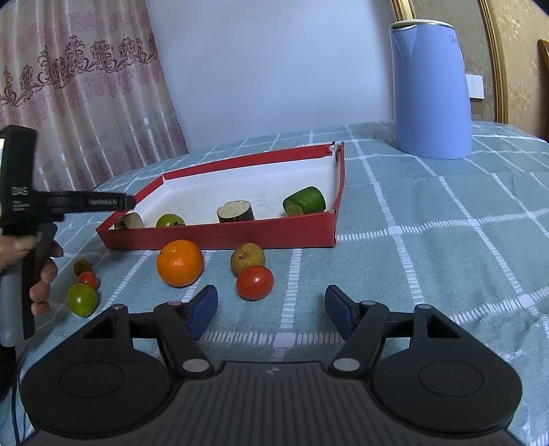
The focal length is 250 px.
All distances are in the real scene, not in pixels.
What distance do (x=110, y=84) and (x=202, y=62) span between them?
48.9 cm

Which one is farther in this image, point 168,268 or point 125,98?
point 125,98

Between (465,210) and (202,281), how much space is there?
27.2 centimetres

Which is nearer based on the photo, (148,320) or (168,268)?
(148,320)

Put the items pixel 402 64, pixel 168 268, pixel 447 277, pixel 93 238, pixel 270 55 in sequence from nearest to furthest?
pixel 447 277
pixel 168 268
pixel 402 64
pixel 93 238
pixel 270 55

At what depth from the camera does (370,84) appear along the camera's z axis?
859mm

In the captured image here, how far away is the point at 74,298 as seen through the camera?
7.55 inches

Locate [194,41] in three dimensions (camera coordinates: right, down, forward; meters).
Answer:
(-0.389, -0.952, 1.008)

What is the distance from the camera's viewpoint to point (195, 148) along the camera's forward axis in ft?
4.582

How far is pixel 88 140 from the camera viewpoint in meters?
0.918

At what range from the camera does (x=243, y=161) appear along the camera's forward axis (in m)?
0.397

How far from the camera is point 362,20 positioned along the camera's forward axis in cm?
70.4

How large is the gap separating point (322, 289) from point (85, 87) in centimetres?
127.6

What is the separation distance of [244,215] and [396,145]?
0.330 meters

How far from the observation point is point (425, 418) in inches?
1.33

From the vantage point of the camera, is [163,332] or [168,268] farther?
[168,268]

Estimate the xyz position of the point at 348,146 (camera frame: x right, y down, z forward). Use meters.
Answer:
(0.143, -0.154, 0.449)

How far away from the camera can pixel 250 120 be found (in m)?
1.169

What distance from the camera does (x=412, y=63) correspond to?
28.5cm

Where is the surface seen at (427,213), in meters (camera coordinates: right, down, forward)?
(0.157, -0.016, 0.225)

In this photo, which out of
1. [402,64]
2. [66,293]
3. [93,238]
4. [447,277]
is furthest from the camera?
[93,238]

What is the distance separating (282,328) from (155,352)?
0.087 meters

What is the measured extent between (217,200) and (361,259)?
226 mm
